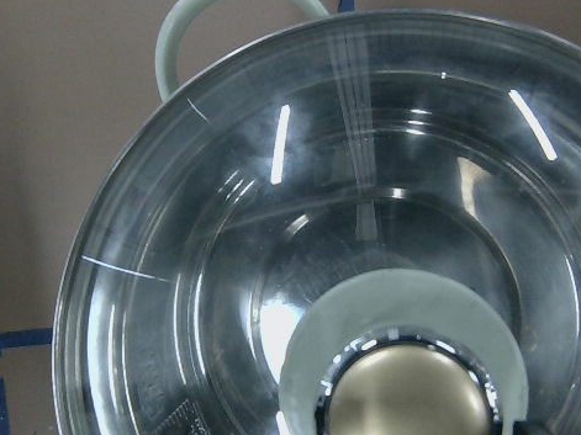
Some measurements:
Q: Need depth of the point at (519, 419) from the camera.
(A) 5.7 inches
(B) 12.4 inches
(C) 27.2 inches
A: A
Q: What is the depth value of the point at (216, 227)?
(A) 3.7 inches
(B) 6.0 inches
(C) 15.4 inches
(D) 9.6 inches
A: D
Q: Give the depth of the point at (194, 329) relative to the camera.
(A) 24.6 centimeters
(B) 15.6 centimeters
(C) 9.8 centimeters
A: A
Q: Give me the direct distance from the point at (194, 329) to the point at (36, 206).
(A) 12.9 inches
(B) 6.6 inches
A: B
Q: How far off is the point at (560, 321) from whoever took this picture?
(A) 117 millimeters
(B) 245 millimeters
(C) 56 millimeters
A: B
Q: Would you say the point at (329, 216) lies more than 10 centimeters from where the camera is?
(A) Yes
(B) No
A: A
